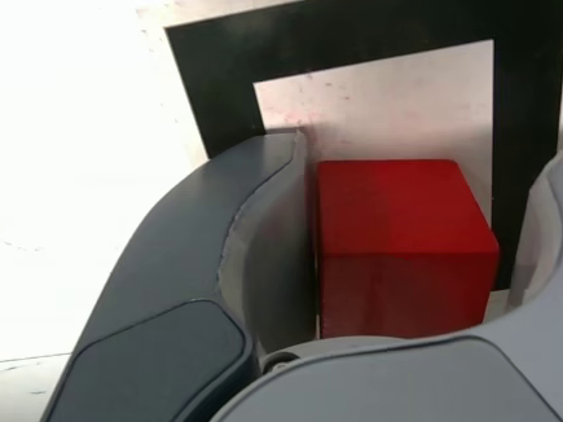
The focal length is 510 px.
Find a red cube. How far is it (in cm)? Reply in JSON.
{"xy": [409, 250], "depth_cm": 11.2}
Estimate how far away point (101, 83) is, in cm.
13.2
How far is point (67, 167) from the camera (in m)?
0.15
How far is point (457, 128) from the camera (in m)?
0.14
